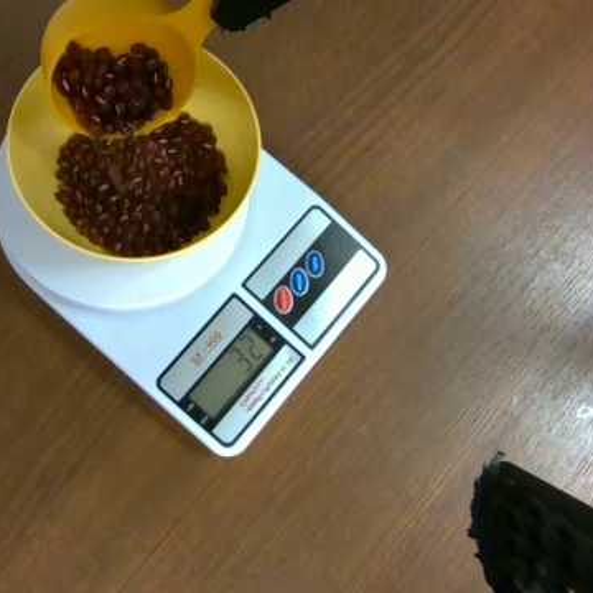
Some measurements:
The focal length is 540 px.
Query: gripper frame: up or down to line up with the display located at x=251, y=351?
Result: Down
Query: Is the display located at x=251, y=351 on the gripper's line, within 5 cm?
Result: No
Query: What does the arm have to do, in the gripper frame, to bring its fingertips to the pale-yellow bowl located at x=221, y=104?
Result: Left 0.7 cm, then up 3.9 cm, then forward 22.8 cm
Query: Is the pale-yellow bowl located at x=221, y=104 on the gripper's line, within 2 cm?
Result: No
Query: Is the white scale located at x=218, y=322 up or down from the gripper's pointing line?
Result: Down
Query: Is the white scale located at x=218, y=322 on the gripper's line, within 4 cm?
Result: No
